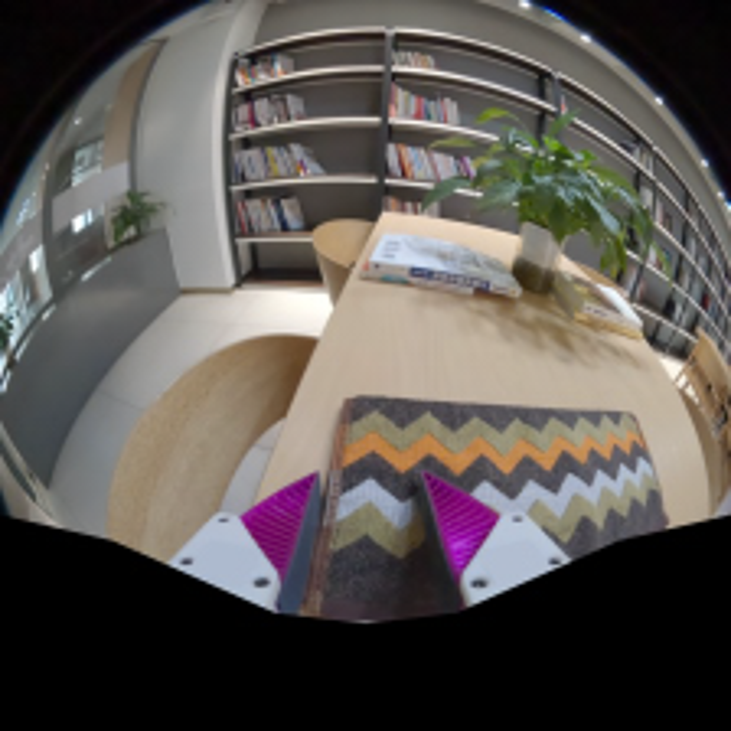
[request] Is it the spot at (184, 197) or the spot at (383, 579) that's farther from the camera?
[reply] The spot at (184, 197)
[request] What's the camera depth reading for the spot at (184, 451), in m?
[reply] Approximately 0.284m
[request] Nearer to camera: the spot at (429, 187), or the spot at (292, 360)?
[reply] The spot at (292, 360)
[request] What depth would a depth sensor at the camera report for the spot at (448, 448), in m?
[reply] Approximately 0.207m
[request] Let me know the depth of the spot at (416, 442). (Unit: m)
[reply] Approximately 0.211m
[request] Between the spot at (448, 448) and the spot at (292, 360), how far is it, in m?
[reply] Approximately 0.267m
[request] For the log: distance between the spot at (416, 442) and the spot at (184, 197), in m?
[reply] Approximately 2.252m
